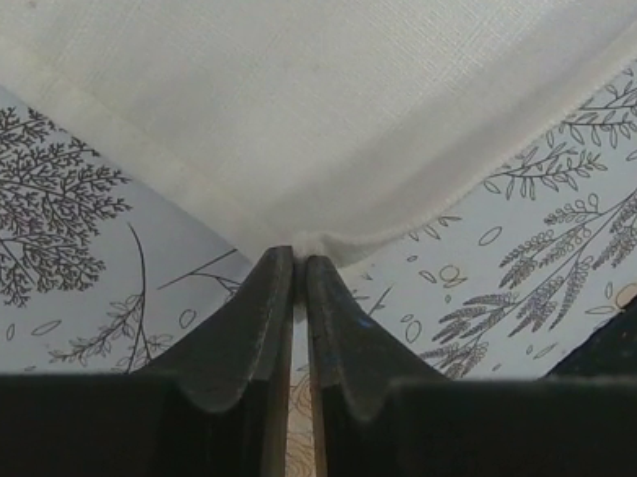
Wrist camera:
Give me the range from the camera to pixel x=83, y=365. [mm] Depth: 189 millimeters.
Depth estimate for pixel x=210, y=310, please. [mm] About 186 millimeters from the camera.
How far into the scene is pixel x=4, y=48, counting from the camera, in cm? About 13.4 centimeters.
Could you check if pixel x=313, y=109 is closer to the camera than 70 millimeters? No
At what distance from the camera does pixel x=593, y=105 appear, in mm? Pixel x=593, y=105 sits about 171 millimeters away.
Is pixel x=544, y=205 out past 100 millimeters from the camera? Yes
